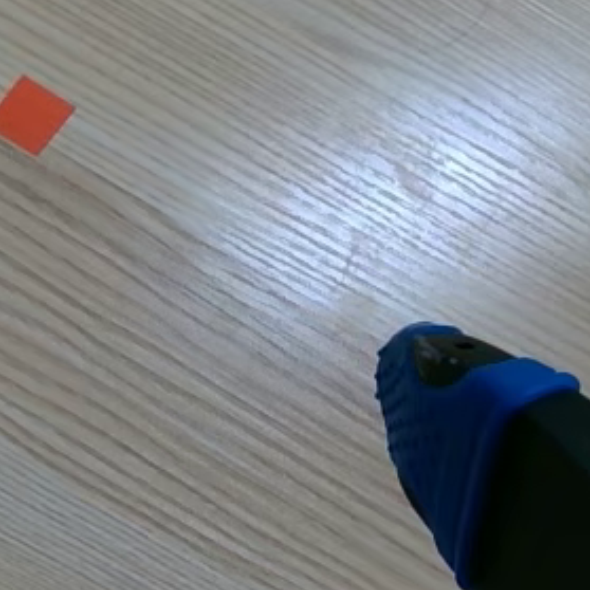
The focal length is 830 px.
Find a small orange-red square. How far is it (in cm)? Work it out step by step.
Position in the image: (28, 113)
Endpoints: (0, 97), (57, 135)
Apparent size = sqrt((57 - 0)^2 + (135 - 97)^2) = 69 px
Real size ≈ 2.1 cm
Depth = focal length * real size / apparent size = 830 * 2.1 / 69 = 25.3 cm
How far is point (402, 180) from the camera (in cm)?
27.2
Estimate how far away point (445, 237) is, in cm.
27.0
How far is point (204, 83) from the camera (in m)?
0.27
